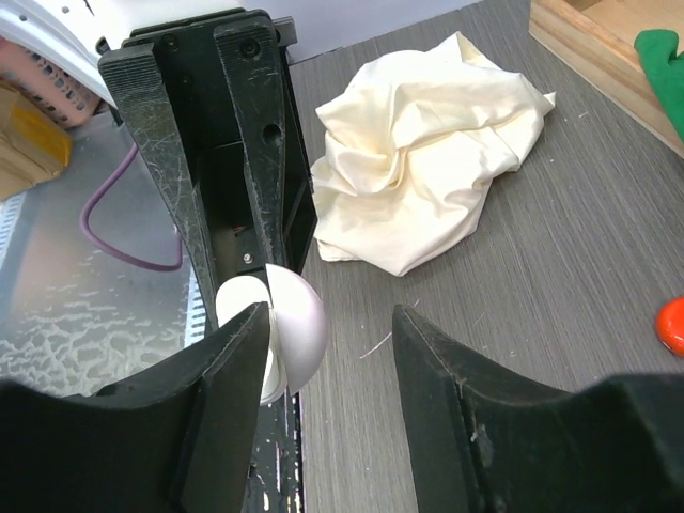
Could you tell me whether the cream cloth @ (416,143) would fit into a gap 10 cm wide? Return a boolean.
False
